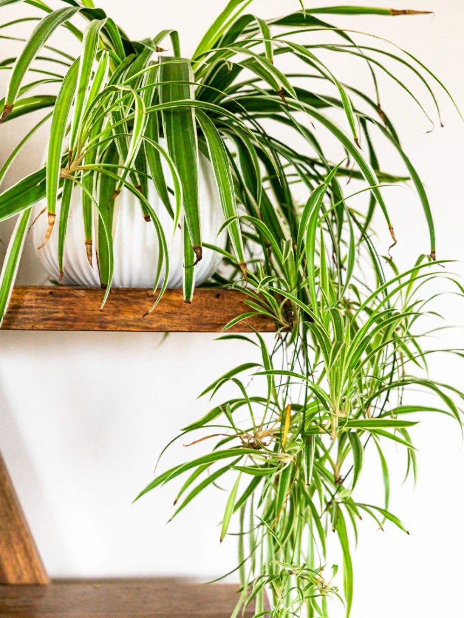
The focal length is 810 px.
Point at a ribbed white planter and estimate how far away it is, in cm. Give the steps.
Position in the image: (134, 239)
Edges: (40, 256), (223, 221)
Apparent size = sqrt((223 - 40)^2 + (256 - 221)^2) = 186 px
Real size: about 17.0 cm
Depth = focal length * real size / apparent size = 810 * 17.0 / 186 = 74.0 cm
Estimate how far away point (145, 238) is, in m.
0.732
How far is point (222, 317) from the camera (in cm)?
73.9
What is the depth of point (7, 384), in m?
0.979
